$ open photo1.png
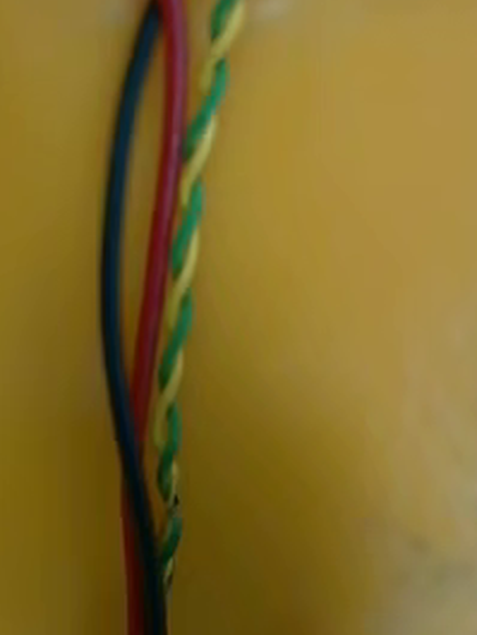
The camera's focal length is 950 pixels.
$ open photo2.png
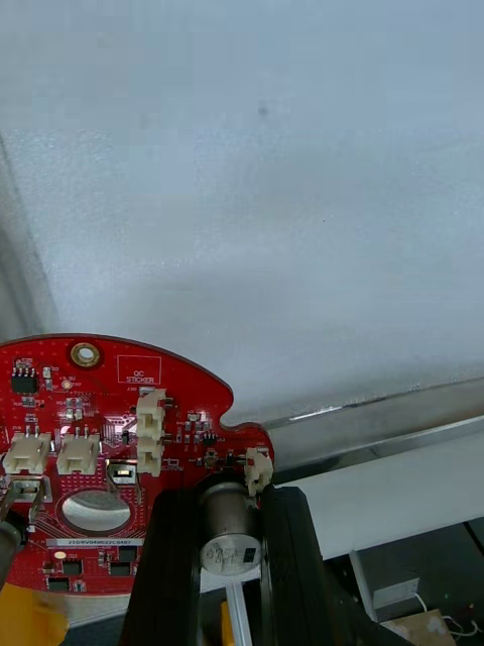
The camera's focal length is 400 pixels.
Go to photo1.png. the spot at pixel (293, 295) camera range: 8.5 centimetres
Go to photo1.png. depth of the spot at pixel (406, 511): 9.1 centimetres
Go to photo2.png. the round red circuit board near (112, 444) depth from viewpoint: 10.2 centimetres
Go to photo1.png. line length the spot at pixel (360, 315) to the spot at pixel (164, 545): 2.9 centimetres
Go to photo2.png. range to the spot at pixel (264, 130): 15.5 centimetres
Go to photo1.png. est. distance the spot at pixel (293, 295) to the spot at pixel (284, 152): 1.3 centimetres
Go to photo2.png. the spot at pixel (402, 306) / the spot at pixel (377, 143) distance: 8.1 centimetres
